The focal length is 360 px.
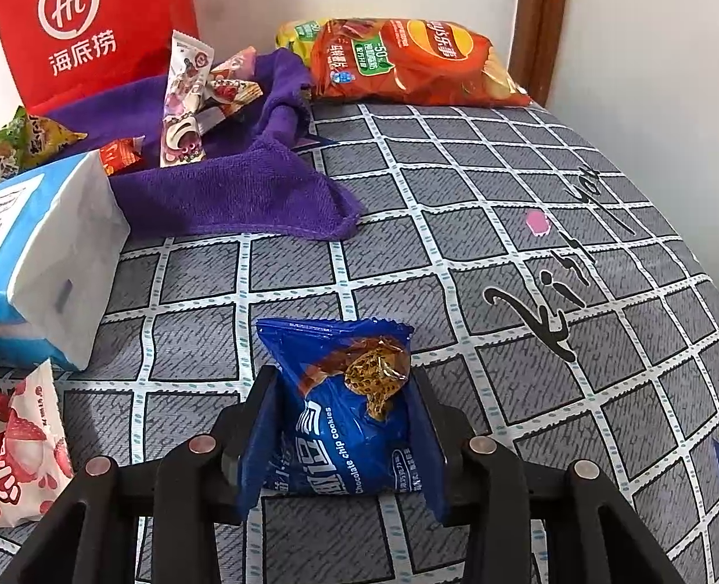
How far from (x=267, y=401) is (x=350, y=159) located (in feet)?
0.53

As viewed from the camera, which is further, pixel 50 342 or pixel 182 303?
pixel 182 303

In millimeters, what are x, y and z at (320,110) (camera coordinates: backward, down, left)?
(-254, -143, 29)

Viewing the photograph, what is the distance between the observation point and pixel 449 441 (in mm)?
81

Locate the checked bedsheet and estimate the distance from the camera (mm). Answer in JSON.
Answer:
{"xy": [453, 240], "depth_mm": 163}

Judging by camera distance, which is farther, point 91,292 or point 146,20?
point 146,20

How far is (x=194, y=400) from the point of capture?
11.3 centimetres

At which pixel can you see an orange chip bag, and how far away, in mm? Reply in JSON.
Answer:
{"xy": [412, 60], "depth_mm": 251}

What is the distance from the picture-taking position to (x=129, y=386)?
0.11 metres

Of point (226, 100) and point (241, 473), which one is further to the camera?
point (226, 100)

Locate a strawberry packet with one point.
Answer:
[9,449]

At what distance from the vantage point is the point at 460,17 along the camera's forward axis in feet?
1.28

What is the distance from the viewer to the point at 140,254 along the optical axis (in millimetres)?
158

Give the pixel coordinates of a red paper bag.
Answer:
(104, 2)

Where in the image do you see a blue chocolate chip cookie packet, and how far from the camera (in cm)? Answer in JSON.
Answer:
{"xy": [348, 408], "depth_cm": 10.1}

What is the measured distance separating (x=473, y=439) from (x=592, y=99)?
0.50 meters

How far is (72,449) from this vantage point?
0.09 metres

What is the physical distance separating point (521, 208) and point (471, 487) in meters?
0.16

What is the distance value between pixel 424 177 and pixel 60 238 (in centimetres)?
18.7

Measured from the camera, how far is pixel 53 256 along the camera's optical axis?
9.7cm

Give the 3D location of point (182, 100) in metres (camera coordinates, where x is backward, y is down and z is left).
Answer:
(-0.178, -0.119, 0.108)

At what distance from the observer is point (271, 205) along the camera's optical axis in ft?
0.52
